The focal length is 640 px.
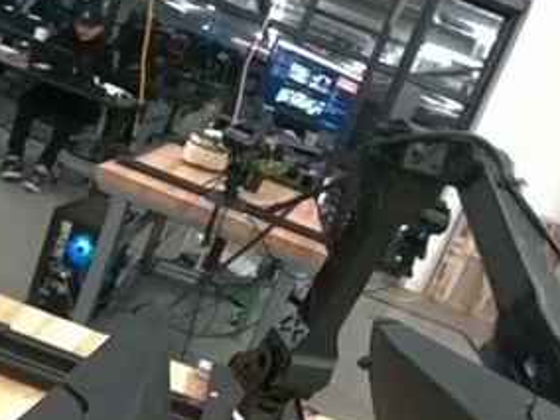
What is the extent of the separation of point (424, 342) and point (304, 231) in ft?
6.61

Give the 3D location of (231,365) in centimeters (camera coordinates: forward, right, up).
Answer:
(75.8, -5.9, -18.7)

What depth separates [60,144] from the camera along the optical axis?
422.6 cm

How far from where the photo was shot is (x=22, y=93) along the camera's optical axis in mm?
4162

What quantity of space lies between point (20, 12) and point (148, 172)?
9.561 feet

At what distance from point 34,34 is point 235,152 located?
276.8 centimetres

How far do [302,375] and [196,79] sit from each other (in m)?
4.01

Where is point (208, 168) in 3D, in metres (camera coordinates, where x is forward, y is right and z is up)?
(2.417, -0.276, 0.155)

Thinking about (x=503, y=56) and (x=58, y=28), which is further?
(x=503, y=56)

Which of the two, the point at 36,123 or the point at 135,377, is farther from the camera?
the point at 36,123

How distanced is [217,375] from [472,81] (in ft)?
14.76

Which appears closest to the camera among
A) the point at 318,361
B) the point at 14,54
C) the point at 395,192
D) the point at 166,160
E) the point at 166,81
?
the point at 395,192

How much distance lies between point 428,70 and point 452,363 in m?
5.11

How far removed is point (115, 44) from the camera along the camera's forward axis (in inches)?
171.42

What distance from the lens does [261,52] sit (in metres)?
3.40

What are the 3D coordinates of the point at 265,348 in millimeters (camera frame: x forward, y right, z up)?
(703, -17, -153)

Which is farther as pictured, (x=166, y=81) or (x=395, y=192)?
(x=166, y=81)

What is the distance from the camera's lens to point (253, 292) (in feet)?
10.31

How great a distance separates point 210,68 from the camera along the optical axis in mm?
4521

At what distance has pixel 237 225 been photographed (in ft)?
6.36

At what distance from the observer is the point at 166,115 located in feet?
14.42

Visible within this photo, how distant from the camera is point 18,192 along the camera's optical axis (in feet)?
13.16

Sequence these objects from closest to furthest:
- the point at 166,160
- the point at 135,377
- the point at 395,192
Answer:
the point at 135,377, the point at 395,192, the point at 166,160
